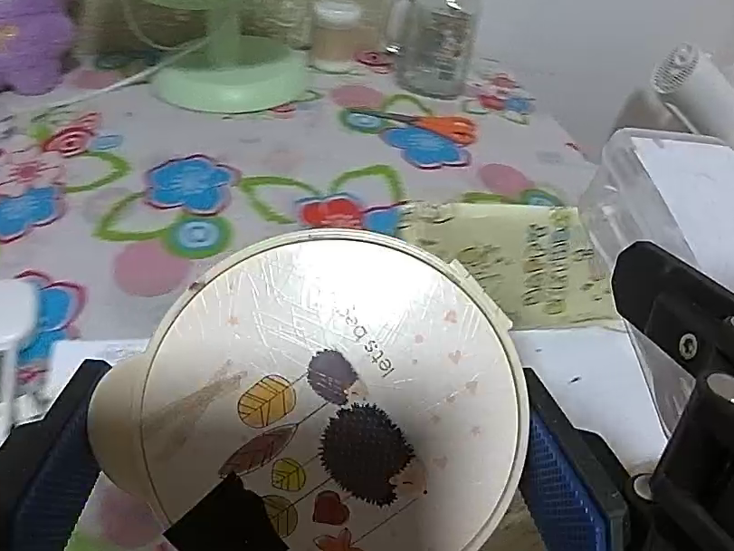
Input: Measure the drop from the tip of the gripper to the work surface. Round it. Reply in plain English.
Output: To bring its tips level with the work surface, the hand must descend 0.14 meters.
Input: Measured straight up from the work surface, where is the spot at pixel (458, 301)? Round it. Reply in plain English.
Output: Relative to the work surface, the height of the spot at pixel (458, 301) is 0.18 meters.
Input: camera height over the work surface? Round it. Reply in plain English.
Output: The lens's height over the work surface is 0.25 meters.
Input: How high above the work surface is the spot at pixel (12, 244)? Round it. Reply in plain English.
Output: The spot at pixel (12, 244) is 0.00 meters above the work surface.
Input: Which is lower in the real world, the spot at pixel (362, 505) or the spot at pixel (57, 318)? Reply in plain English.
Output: The one that's lower is the spot at pixel (57, 318).
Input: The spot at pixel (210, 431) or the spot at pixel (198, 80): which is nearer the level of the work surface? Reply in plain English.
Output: The one that's lower is the spot at pixel (198, 80).
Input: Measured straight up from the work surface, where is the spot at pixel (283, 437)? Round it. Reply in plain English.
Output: The spot at pixel (283, 437) is 0.17 meters above the work surface.
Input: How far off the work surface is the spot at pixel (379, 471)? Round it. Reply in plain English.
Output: Relative to the work surface, the height of the spot at pixel (379, 471) is 0.16 meters.
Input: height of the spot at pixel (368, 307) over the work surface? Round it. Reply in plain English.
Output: Measured up from the work surface, the spot at pixel (368, 307) is at 0.18 meters.
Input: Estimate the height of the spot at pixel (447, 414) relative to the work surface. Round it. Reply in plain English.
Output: Relative to the work surface, the height of the spot at pixel (447, 414) is 0.17 meters.
